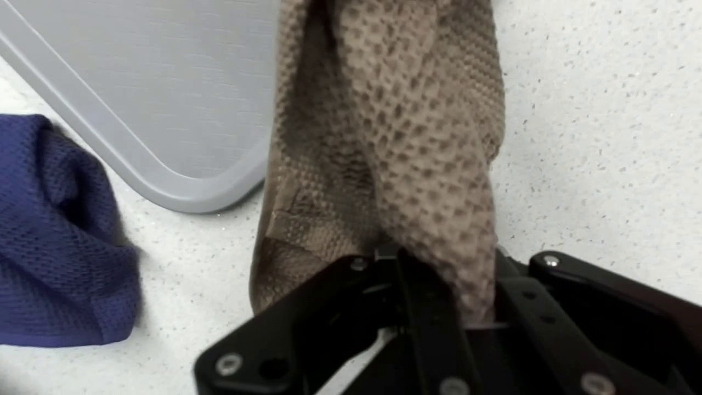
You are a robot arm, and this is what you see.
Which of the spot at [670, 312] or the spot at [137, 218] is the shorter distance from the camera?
The spot at [670, 312] is closest.
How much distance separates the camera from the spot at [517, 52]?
Approximately 24.2 cm.
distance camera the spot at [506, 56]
Depth: 24.3 cm.
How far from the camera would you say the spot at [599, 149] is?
Maybe 25.4 cm.
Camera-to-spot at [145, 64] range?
25.8 cm.
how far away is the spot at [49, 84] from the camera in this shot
Close to 25.3 cm.
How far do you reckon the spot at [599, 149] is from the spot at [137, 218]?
That's roughly 32.0 cm.
